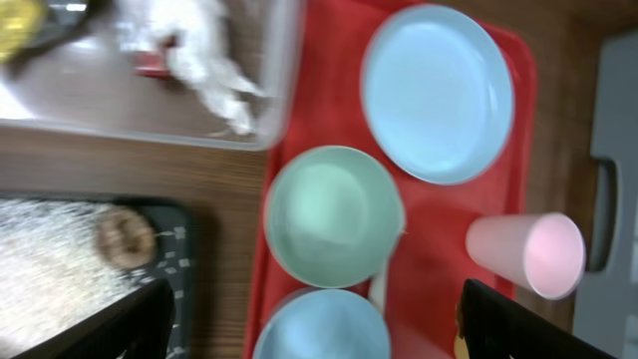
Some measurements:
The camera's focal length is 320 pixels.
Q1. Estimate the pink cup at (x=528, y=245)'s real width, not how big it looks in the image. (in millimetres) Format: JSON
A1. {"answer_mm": 66}

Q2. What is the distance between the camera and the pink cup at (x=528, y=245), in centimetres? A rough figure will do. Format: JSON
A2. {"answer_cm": 28}

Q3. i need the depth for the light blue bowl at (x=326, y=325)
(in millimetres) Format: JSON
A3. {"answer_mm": 314}

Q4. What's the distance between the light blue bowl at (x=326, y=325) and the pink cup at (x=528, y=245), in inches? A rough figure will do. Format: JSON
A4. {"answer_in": 8}

